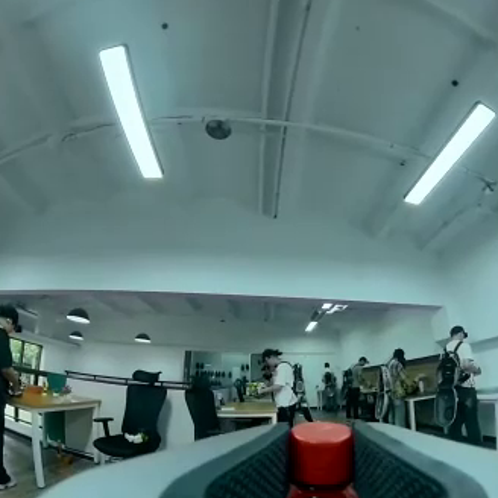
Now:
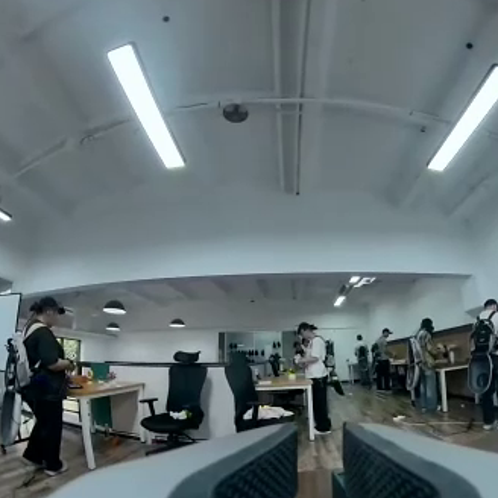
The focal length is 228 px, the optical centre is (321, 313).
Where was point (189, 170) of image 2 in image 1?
[166, 182]
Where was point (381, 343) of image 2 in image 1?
[356, 370]
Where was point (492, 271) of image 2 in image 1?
[462, 303]
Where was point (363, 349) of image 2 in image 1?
[330, 377]
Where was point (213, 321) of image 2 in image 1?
[181, 338]
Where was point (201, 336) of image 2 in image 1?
[167, 353]
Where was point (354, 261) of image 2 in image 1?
[327, 288]
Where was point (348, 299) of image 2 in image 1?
[320, 325]
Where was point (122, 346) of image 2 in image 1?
[83, 357]
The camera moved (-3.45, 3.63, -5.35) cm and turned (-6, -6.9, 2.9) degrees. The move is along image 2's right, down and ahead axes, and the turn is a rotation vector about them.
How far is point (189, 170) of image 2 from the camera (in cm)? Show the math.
Same point in image 1: (166, 182)
Lens distortion: too large to triangulate
Estimated depth ≈ 263.5 cm
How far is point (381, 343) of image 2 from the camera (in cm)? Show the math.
Same point in image 1: (356, 370)
Lens distortion: small
With the camera's turn undone = (356, 370) rotated by (6, 6.9, -2.9) degrees = (386, 344)
Parallax in x = 386 − 381 = 5 px, too small to triangulate
Estimated depth ≈ 533.8 cm
